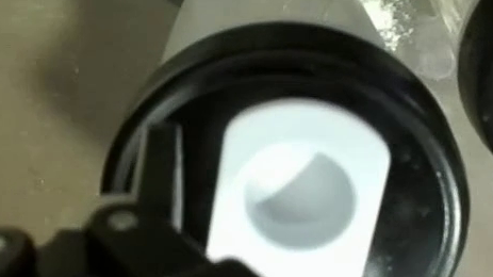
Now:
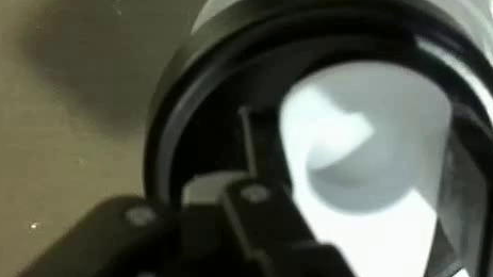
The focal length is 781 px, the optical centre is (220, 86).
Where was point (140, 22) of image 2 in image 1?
[98, 80]
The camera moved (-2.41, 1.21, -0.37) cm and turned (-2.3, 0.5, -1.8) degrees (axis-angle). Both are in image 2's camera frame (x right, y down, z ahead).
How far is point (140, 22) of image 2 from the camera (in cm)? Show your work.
Same point in image 1: (98, 80)
Lens distortion: small
With the camera's turn undone = (98, 80) rotated by (2.3, -0.5, 1.8) degrees = (92, 45)
Parallax in x = 92 - 140 = -48 px
Pixels from centre = 92 - 220 = -128 px
Depth = (focal length * move right - pixels from centre * move ahead) / parallax = (781 * (-2.41) - (-128) * (-0.37)) / (-48) = (-1882.21 - 47.36) / (-48) = -1929.57 / (-48) = 40.2 cm
